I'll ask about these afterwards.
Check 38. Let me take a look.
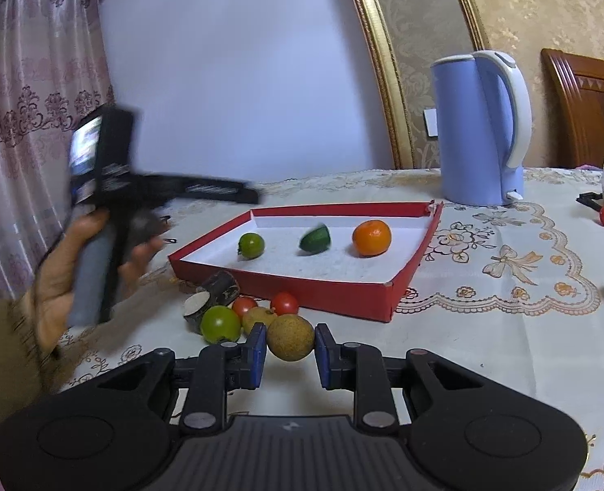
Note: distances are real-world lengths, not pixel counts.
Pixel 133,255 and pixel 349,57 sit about 1024 mm from each other.
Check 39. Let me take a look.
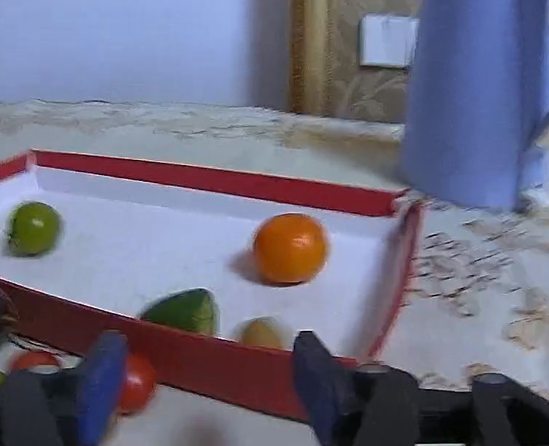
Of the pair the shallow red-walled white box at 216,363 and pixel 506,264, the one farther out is pixel 506,264.
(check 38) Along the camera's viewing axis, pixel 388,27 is 775 mm out.
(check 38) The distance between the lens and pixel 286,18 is 916 mm.
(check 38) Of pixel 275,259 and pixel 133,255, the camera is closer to pixel 133,255.
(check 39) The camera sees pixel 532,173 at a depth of 430 mm.
